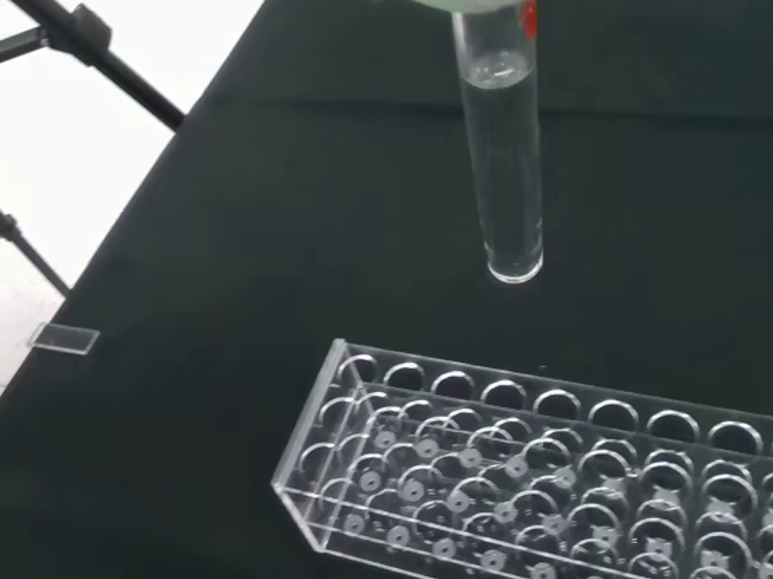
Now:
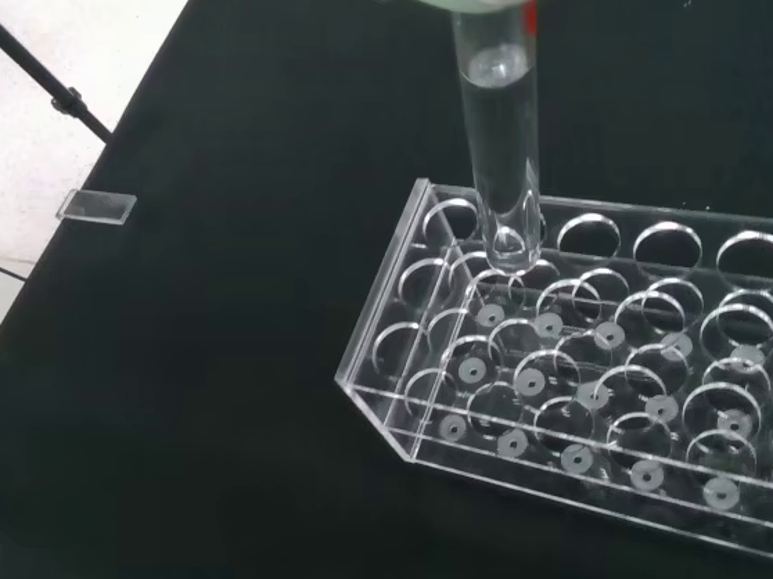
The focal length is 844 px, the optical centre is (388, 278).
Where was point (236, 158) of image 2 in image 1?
[187, 304]
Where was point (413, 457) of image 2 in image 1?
[323, 547]
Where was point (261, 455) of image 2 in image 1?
[201, 546]
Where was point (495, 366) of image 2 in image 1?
[387, 478]
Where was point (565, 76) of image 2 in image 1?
[447, 259]
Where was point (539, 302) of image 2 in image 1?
[418, 431]
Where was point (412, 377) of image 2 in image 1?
[326, 483]
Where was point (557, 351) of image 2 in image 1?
[431, 467]
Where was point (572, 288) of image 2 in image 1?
[443, 422]
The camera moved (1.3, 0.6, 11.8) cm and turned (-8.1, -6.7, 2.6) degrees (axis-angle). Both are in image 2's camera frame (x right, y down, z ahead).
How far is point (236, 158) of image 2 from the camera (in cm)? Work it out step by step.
In image 1: (187, 304)
Lens distortion: small
Corrected for the turn = (187, 304) rotated by (8.1, 6.7, -2.6) degrees = (287, 192)
Parallax in x = 287 − 236 = 51 px
Pixels from centre = 287 − 388 = -101 px
Depth = (focal length × move right − pixels from centre × move ahead) ÷ parallax = (844 × 1.3 − (-101) × 11.8) ÷ 51 = (1097.2 − (-1191.8)) ÷ 51 = 2289 ÷ 51 = 44.9 cm
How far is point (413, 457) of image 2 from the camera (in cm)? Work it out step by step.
In image 1: (323, 547)
Lens distortion: small
Corrected for the turn = (323, 547) rotated by (8.1, 6.7, -2.6) degrees = (432, 420)
Parallax in y = 420 − 457 = -37 px
Pixels from centre = 420 − 278 = 142 px
Depth = (focal length × move down − pixels from centre × move ahead) ÷ parallax = (844 × 0.6 − 142 × 11.8) ÷ (-37) = (506.4 − 1675.6) ÷ (-37) = -1169.2 ÷ (-37) = 31.6 cm
